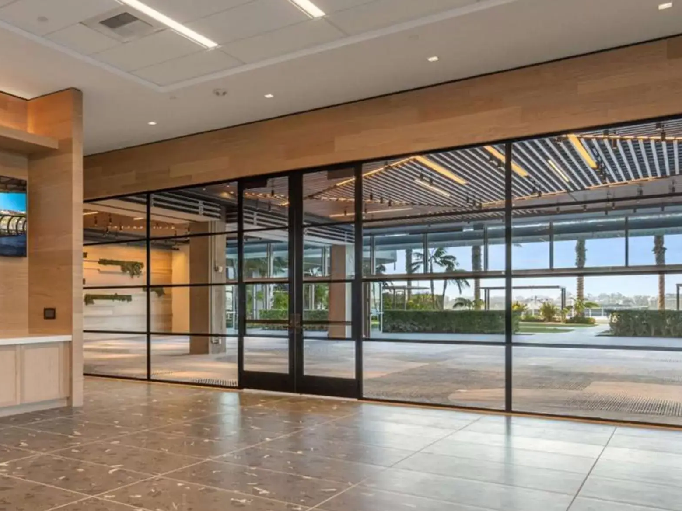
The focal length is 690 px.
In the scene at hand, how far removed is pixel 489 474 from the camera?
5519 millimetres

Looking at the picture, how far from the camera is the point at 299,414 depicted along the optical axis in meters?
8.03

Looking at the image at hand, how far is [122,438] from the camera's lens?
6337 millimetres

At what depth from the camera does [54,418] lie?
7.28 metres

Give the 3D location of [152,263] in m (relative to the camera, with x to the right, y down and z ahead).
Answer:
(-3.08, 0.14, 10.91)

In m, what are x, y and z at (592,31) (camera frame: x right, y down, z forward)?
(2.45, -2.26, 7.28)

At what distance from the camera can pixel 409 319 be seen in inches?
372

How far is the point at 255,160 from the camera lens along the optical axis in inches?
392

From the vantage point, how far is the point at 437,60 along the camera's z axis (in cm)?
782

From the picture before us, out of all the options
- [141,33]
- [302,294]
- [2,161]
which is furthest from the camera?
[302,294]

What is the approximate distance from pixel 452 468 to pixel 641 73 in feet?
15.3

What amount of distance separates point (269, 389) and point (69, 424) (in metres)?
3.47

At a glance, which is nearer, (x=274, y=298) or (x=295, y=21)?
(x=295, y=21)

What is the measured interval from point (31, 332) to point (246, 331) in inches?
123

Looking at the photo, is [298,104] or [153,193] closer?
[298,104]

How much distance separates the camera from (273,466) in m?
5.49

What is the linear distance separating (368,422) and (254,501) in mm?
3131

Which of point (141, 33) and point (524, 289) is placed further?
point (524, 289)

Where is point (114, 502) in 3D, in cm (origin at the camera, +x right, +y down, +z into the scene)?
(-146, 159, 437)

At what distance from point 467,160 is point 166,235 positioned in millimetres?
4820

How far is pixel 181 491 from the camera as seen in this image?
4678mm

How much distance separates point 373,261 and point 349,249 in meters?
0.36

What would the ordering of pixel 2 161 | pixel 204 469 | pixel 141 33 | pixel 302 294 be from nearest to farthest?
pixel 204 469 → pixel 141 33 → pixel 2 161 → pixel 302 294
